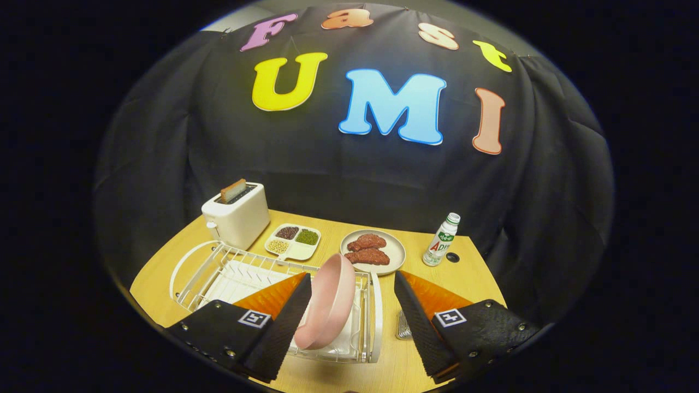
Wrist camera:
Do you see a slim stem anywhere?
No.
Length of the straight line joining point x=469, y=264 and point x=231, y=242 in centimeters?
The Euclidean distance from point x=469, y=264 to point x=231, y=242 measures 76.3 centimetres.
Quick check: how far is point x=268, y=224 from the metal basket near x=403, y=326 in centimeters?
From point x=268, y=224 to the metal basket near x=403, y=326 it is 58.6 centimetres.
